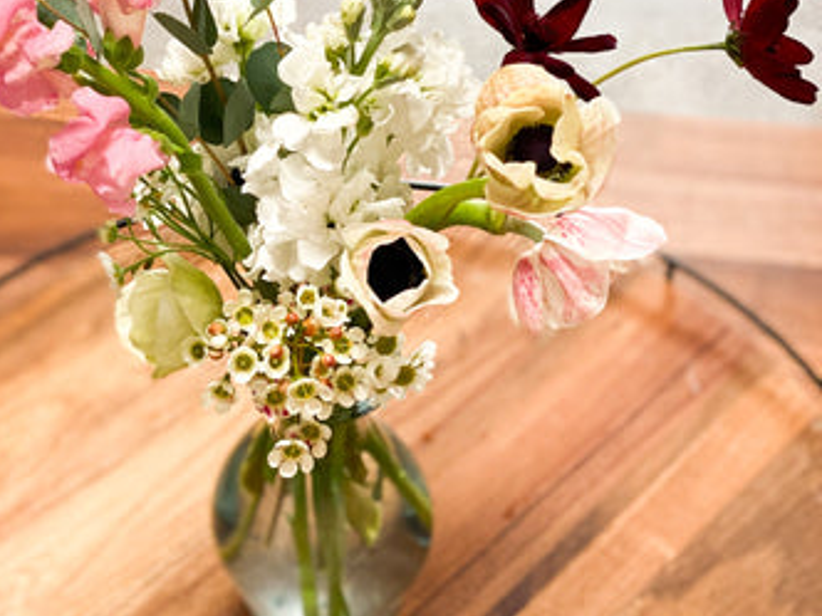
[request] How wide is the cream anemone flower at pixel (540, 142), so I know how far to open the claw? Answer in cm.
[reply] 5.5 centimeters
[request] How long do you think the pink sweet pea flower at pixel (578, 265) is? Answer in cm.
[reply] 5.7 centimeters
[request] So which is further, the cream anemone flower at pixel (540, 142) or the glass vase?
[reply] the glass vase
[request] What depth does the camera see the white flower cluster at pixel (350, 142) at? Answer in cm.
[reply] 98.0 centimeters
